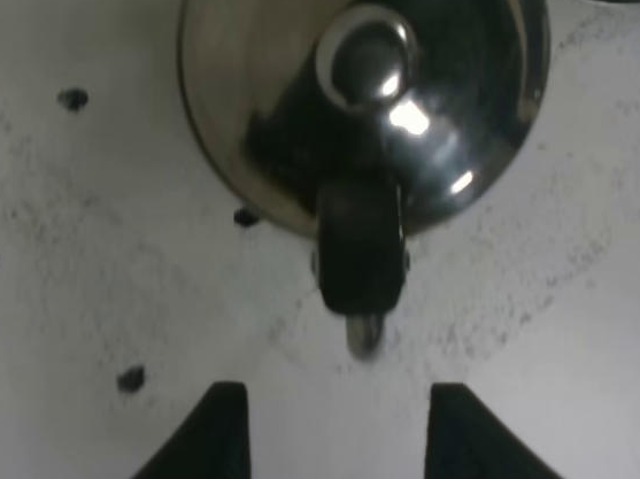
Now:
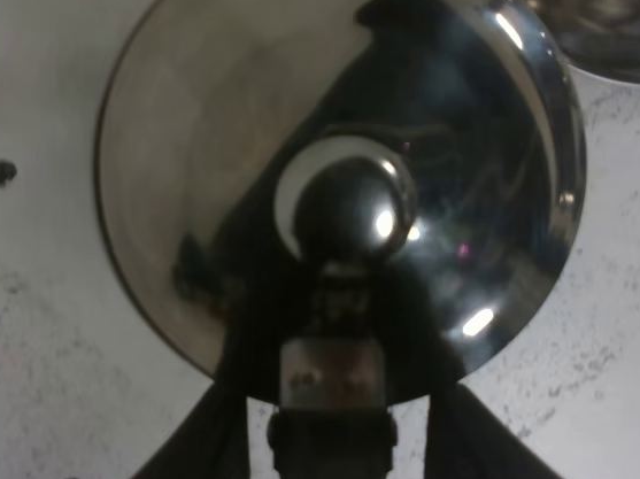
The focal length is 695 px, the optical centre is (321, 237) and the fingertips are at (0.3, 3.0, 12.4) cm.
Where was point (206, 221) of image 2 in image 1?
[268, 94]
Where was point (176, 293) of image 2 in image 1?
[242, 156]
